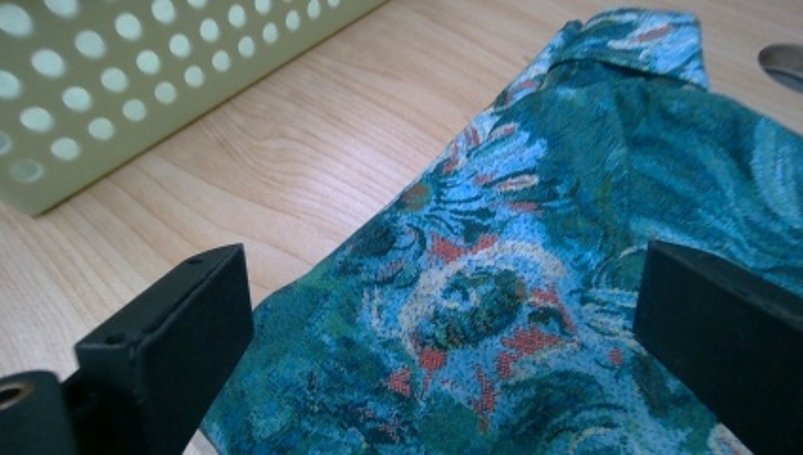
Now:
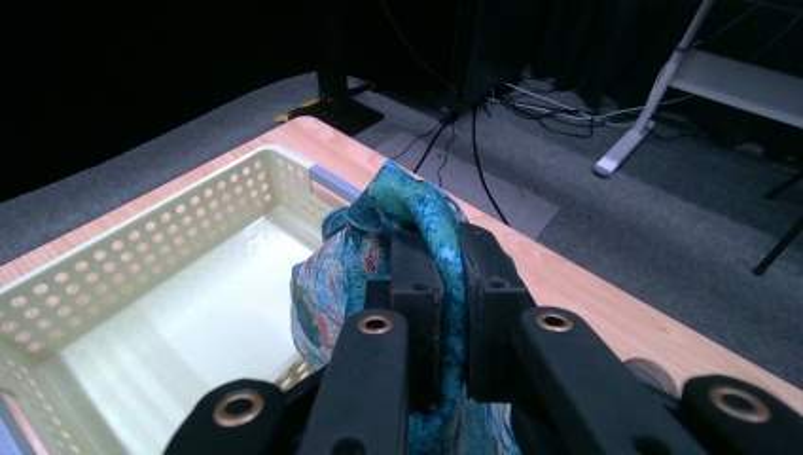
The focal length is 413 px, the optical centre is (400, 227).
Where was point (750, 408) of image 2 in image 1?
on the gripper
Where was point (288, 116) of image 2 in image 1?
out of view
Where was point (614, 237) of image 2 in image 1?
hidden
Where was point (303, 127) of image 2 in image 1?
out of view
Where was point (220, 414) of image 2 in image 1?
on the gripper
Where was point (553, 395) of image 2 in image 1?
on the gripper
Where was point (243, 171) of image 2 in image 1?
out of view
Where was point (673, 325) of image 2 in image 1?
out of view
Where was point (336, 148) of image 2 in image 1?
out of view
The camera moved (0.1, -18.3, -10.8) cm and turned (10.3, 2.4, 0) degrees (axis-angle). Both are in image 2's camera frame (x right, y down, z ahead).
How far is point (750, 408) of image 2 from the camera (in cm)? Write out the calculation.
Same point in image 1: it moves with the camera, so can't triangulate
Depth ≈ 5.2 cm
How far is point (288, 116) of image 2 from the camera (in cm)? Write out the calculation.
Same point in image 1: out of view, so can't triangulate
Depth ≈ 177.8 cm
